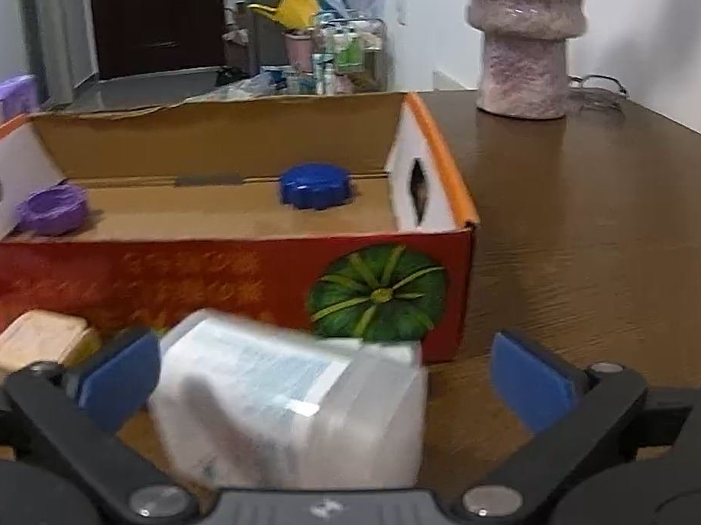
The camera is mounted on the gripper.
**Question:** In this photo, with respect to the blue lid seen at <318, 186>, does the purple lid seen at <53, 209> appear left or right?
[1] left [2] right
**Answer:** 1

**Question:** With respect to the camera, is the blue lid seen at <318, 186> moved farther or closer when it's brought to the white plastic container seen at <297, 413>?
[1] farther [2] closer
**Answer:** 2

**Question:** To end up at the purple lid seen at <53, 209>, should the open red cardboard box seen at <175, 268> be nudged left or right?
[1] left [2] right
**Answer:** 1

**Question:** Based on the image, is the blue lid seen at <318, 186> more than 11 centimetres across?
[1] No [2] Yes
**Answer:** 1

**Question:** In the picture, is the open red cardboard box seen at <175, 268> further left or further right than the beige block seen at <41, 341>?
[1] right [2] left
**Answer:** 1

**Question:** vertically in the picture, does the blue lid seen at <318, 186> go down or up to reach the white plastic container seen at <297, 413>?
[1] down [2] up
**Answer:** 1

**Question:** In camera depth, does carrying the white plastic container seen at <297, 413> to the purple lid seen at <53, 209> take it farther from the lens or closer to the lens?
[1] closer [2] farther
**Answer:** 2

